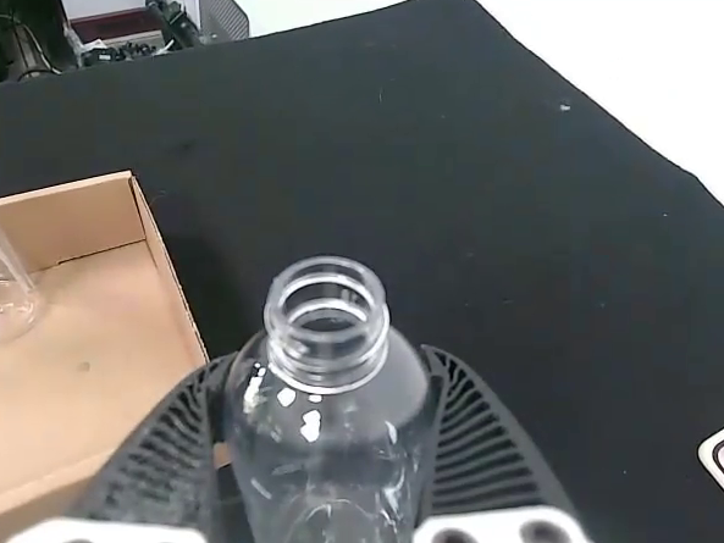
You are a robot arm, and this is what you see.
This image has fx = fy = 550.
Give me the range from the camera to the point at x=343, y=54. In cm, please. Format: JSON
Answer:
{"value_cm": 40.0}
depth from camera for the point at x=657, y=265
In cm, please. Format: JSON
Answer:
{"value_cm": 32.9}
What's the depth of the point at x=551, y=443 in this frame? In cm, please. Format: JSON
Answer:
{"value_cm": 27.0}
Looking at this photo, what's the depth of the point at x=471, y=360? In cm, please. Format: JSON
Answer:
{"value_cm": 28.7}
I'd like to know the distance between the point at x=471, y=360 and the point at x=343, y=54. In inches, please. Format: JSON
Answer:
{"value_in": 9.5}
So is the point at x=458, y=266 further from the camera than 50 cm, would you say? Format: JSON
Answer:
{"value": false}
